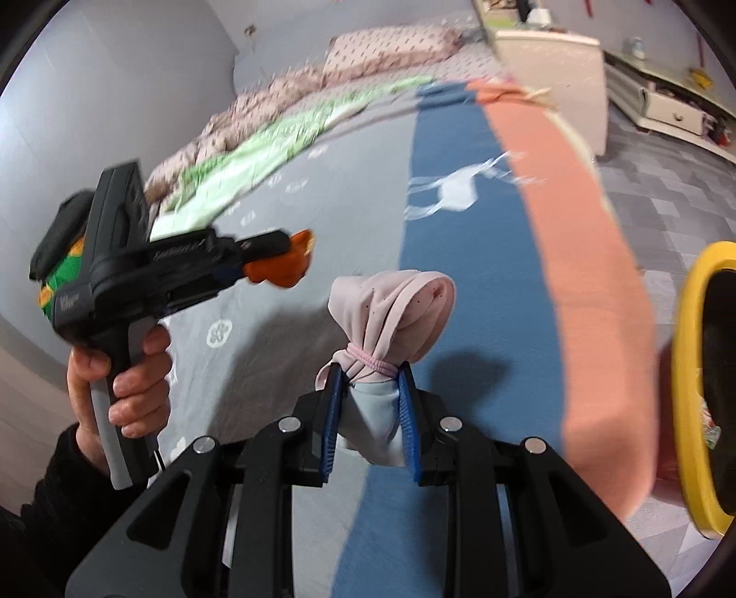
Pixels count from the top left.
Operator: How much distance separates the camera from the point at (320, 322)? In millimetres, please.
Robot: The depth is 261 mm.
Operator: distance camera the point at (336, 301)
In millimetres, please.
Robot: 121 mm, roughly.
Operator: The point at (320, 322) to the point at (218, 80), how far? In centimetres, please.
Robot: Just about 260.5 cm.
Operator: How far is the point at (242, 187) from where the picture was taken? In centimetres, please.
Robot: It's 56.9 cm away.
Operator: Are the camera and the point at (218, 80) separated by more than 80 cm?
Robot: Yes
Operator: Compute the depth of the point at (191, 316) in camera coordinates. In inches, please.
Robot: The point at (191, 316) sits about 14.5 in away.
